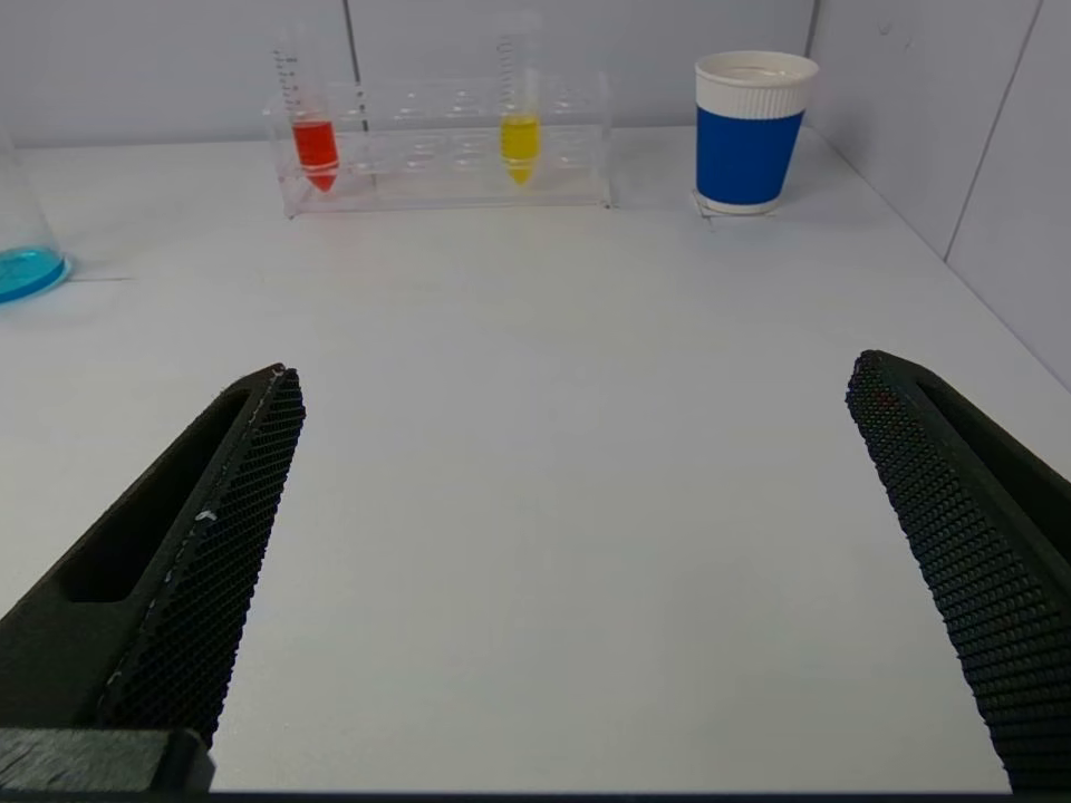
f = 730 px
### Tap the blue-and-white cup at column 754, row 81 on its side nearest the graduated test tube at column 304, row 90. Does it scoot left or right as the camera sees it?
right

### If I add a logo on one half, which half makes it overlap the graduated test tube at column 304, row 90, left or right?
left

